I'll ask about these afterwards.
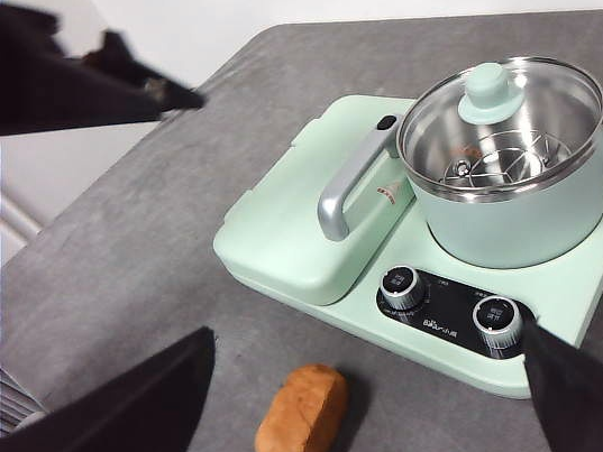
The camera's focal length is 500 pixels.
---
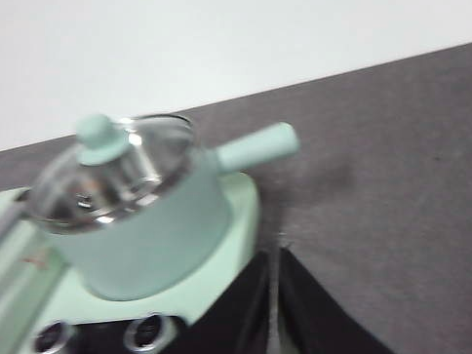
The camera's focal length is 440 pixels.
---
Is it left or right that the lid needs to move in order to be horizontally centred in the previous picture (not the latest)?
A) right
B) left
B
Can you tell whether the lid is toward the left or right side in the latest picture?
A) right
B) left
B
